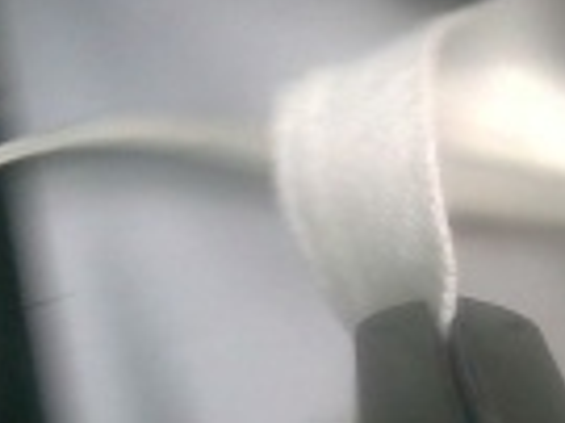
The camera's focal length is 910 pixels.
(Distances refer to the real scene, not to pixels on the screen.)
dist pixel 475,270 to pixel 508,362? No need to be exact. 12 cm
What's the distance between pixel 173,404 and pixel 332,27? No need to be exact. 12 cm
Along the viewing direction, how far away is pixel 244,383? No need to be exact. 19 cm
